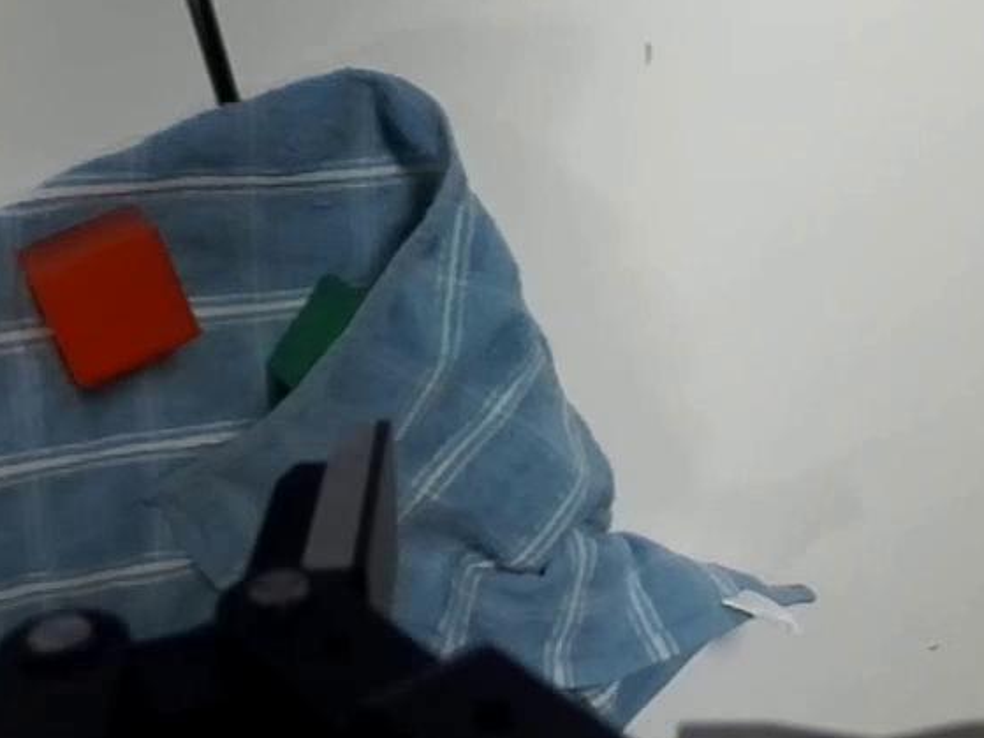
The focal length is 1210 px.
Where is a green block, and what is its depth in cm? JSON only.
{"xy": [314, 335], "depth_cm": 53.2}
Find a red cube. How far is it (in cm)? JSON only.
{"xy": [111, 300], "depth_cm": 46.1}
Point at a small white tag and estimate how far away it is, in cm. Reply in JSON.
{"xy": [764, 610], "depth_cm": 62.5}
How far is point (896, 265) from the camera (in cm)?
67.6
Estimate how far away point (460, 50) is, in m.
0.55
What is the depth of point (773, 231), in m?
0.64
